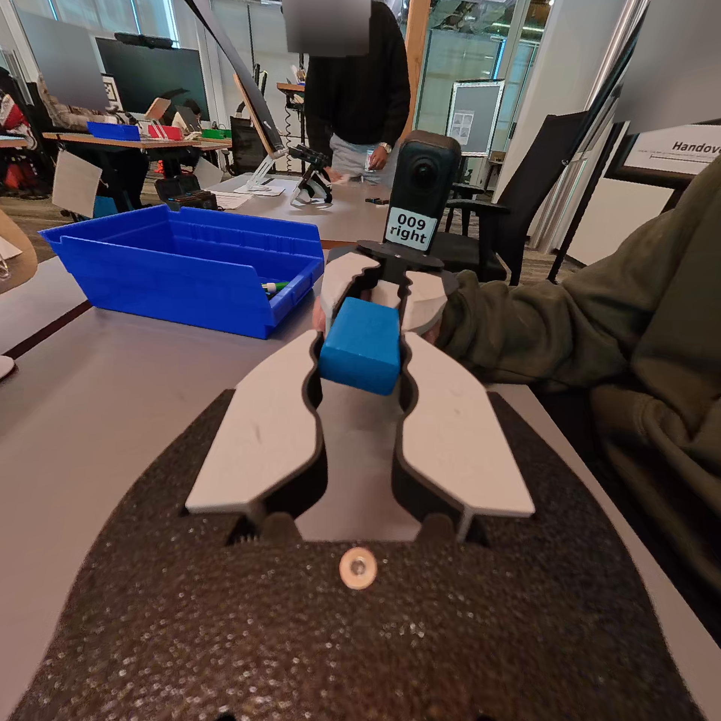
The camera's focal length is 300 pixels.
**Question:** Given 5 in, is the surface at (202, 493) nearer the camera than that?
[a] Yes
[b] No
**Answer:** [a] Yes

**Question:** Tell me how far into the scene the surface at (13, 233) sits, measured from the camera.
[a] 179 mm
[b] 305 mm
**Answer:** [b] 305 mm

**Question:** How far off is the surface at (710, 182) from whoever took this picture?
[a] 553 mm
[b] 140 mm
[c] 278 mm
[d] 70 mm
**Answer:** [c] 278 mm

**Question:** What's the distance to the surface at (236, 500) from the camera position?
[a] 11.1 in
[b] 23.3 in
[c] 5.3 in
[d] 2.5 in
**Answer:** [d] 2.5 in

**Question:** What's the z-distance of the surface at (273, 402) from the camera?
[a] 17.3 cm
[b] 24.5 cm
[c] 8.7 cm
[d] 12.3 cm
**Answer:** [c] 8.7 cm

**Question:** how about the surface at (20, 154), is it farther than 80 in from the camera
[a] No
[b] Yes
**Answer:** [b] Yes

